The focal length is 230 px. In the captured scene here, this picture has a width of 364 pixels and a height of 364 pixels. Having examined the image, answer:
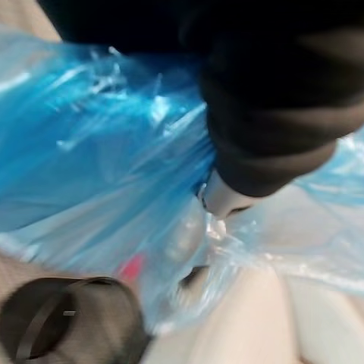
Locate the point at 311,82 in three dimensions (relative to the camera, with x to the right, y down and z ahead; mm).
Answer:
(32, -25, 57)

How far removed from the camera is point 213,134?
79 millimetres

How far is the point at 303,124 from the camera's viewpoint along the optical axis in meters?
0.064

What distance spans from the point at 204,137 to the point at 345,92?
2.12 inches

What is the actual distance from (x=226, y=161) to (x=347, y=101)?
3.8 centimetres

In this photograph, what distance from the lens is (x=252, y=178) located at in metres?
0.082

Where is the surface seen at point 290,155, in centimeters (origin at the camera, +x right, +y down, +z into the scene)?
(3.4, -0.9, 7.3)

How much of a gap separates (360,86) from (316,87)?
1.3 centimetres

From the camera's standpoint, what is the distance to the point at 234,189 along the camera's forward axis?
0.094 meters

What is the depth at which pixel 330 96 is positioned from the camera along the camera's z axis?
0.061m

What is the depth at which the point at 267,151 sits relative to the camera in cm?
7.1

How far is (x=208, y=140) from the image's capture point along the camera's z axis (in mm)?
104

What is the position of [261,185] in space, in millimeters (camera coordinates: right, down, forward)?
(30, 1, 86)

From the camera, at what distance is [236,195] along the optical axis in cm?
9.8

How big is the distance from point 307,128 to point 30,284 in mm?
636

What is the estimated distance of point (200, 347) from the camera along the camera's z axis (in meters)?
0.508

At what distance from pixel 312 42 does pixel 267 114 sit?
1.8 centimetres
